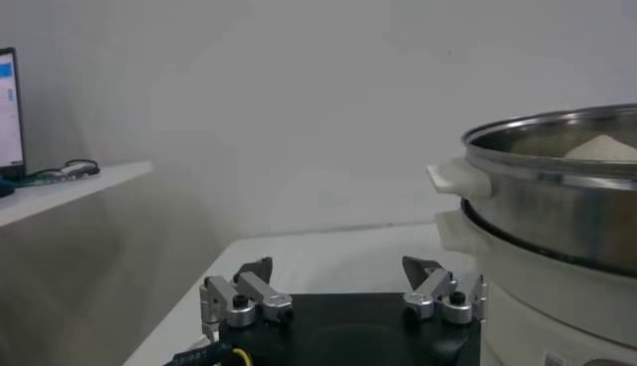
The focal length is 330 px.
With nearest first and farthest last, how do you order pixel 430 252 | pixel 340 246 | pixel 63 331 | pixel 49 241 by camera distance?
pixel 430 252
pixel 340 246
pixel 49 241
pixel 63 331

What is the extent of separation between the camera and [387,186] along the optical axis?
673 mm

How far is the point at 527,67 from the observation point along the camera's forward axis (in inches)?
22.69

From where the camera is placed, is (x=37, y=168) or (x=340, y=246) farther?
(x=37, y=168)

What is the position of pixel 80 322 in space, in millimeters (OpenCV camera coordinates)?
(-662, 372, 902)

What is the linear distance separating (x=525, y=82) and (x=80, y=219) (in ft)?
3.344

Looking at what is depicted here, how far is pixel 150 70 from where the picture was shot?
674mm

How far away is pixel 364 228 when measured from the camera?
0.697 m

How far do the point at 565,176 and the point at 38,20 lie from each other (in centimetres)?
94.3

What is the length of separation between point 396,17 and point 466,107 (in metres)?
0.208

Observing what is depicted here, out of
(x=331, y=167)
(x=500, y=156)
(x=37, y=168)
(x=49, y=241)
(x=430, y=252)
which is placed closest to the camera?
(x=500, y=156)

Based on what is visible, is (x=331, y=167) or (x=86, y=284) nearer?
(x=331, y=167)

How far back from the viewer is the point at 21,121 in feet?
2.153

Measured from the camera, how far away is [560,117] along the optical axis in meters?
0.401

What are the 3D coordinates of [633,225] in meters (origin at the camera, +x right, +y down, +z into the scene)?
(0.185, 0.022, 0.191)

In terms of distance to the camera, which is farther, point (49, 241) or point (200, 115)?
point (49, 241)

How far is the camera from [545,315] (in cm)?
24.9

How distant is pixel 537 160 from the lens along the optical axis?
22.5cm

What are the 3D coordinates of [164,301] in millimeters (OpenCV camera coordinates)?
(-396, 291, 839)

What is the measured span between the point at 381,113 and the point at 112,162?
607 mm

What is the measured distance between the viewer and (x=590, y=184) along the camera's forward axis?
0.201 meters

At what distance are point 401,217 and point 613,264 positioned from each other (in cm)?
48.5

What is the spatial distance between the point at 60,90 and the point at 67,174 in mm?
295
